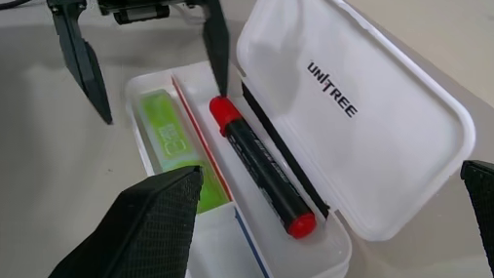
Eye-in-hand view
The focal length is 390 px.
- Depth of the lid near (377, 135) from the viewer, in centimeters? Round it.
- The depth is 21 centimeters.
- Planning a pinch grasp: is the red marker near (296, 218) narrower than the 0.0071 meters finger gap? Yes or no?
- No
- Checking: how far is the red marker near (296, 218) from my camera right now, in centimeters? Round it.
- About 21 centimeters from the camera.
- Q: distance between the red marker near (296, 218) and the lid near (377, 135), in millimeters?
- That's roughly 64 millimeters.
